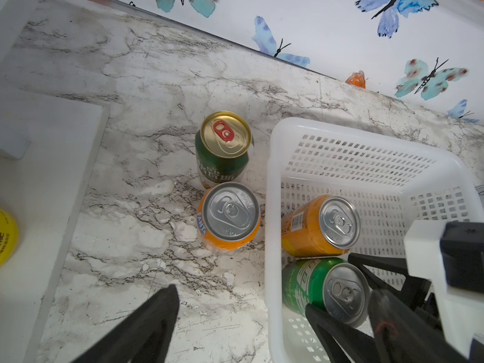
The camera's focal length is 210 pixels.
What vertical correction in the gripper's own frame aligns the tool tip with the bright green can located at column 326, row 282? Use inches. down 3.2 inches
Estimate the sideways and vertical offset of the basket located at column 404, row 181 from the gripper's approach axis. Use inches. right 9.8 inches, then down 3.5 inches
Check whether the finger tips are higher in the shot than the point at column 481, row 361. yes
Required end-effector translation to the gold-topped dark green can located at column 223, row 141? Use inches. left 2.0 inches, then up 1.0 inches, then forward 5.9 inches
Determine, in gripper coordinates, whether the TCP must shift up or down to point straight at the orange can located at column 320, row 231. down
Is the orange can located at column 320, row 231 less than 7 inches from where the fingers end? yes
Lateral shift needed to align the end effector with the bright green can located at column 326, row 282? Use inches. right 2.0 inches
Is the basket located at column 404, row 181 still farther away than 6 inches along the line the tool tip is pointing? yes
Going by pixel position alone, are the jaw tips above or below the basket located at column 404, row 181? below
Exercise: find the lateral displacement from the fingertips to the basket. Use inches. right 9.8 inches
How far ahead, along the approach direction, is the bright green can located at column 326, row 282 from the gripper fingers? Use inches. 2.9 inches
